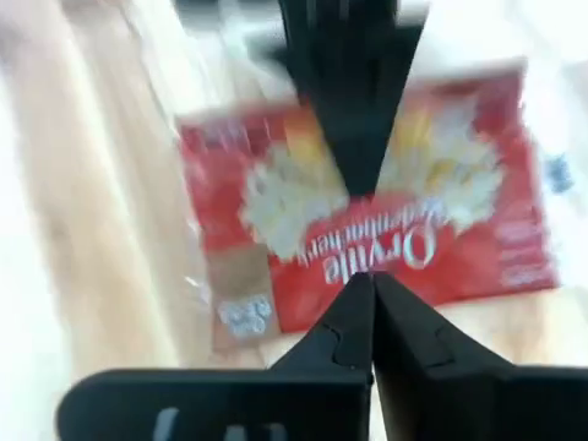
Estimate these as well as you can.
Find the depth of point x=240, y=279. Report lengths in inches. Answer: Approx. 7.2 inches.
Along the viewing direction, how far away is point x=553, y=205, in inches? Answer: Approx. 7.5 inches.
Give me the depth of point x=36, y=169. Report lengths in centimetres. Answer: Approx. 20.7 centimetres.
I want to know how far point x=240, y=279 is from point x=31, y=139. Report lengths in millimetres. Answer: Approx. 131 millimetres.
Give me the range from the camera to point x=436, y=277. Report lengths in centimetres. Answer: Approx. 17.4 centimetres.
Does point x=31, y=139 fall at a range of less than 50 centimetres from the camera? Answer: Yes.
